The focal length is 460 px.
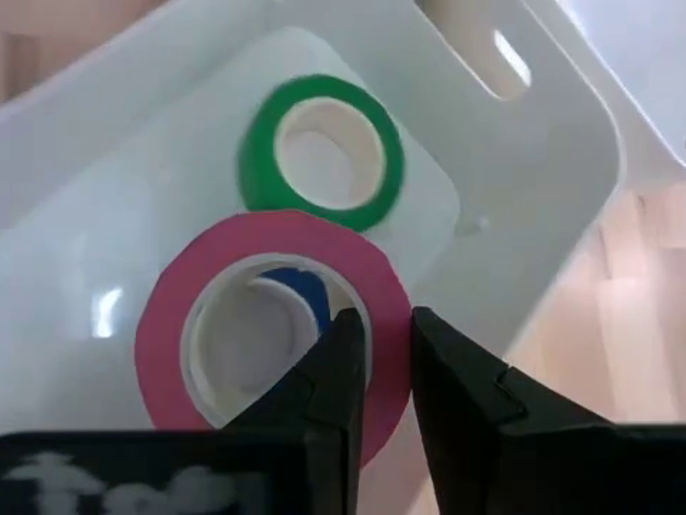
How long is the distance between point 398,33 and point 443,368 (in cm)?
14.6

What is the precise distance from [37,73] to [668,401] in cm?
34.0

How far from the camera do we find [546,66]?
157 mm

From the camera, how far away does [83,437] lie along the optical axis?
35 millimetres

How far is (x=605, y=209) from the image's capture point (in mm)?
152

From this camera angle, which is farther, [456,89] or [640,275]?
[640,275]

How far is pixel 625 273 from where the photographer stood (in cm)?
26.1

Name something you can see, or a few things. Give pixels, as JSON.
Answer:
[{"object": "pink tape", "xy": [270, 341]}]

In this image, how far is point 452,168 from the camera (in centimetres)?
21.9

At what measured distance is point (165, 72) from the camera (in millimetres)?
179

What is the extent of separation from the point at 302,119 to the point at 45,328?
0.389 ft

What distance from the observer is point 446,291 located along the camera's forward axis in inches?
7.72

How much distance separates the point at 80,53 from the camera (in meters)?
0.17

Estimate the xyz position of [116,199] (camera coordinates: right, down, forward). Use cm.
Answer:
(-8.3, -2.1, 17.1)

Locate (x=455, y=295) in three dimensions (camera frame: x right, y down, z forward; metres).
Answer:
(0.046, 0.015, 0.189)

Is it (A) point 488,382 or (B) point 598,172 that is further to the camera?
(B) point 598,172

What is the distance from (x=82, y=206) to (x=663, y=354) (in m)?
0.30

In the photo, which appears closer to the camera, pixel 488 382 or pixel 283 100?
pixel 488 382
